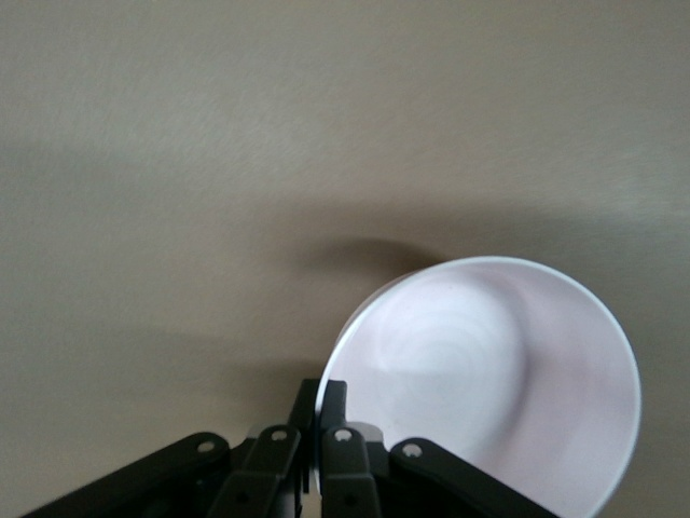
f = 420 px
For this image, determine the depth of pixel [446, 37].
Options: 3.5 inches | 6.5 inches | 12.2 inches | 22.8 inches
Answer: 6.5 inches
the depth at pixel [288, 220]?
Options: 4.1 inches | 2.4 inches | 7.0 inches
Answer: 7.0 inches
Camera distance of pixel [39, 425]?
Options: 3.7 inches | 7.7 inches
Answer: 7.7 inches
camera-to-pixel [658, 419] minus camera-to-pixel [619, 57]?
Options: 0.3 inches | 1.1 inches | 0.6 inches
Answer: 1.1 inches
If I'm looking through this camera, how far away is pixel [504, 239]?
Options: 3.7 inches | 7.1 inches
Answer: 7.1 inches
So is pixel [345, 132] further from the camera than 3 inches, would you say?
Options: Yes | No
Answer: Yes
